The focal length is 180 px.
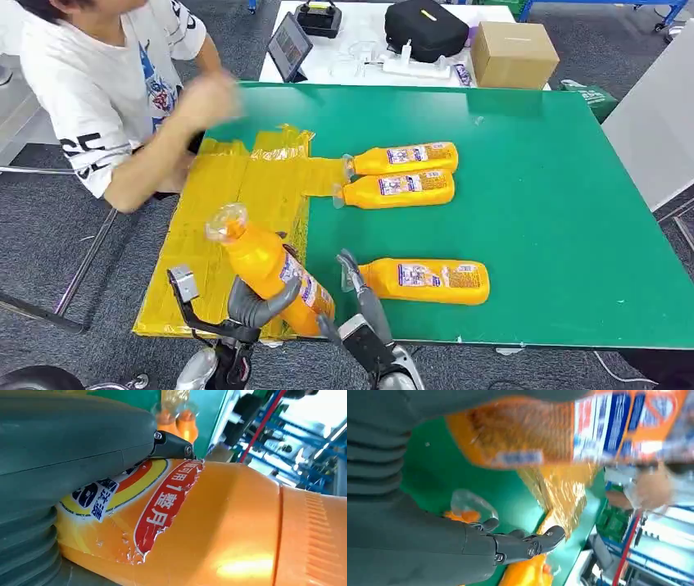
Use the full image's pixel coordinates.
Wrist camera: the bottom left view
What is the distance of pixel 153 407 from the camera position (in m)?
0.414

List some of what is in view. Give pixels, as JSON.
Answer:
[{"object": "label", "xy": [163, 508]}]
